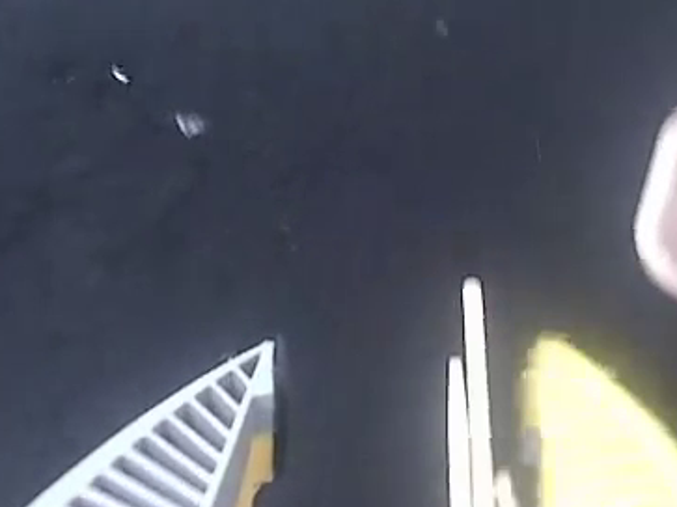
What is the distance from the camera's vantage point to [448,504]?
227 millimetres

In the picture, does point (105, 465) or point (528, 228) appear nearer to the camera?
point (105, 465)

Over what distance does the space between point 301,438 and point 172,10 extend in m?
0.148

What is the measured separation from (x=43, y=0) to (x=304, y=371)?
0.152 metres

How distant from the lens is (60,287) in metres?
0.244

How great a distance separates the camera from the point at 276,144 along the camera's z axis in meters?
0.266

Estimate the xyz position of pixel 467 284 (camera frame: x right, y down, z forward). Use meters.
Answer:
(0.038, 0.009, 0.251)

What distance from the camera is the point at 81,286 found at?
245 mm

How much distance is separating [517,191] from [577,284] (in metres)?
0.035

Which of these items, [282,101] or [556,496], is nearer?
[556,496]

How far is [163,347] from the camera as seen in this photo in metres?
0.239

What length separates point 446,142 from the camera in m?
0.270

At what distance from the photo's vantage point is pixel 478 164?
0.877ft

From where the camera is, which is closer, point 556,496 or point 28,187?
point 556,496

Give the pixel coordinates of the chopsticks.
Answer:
(467, 491)

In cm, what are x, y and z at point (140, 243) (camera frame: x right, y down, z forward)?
(-5.8, -0.3, 25.1)

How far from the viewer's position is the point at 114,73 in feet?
0.894

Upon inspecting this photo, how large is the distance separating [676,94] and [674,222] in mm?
65
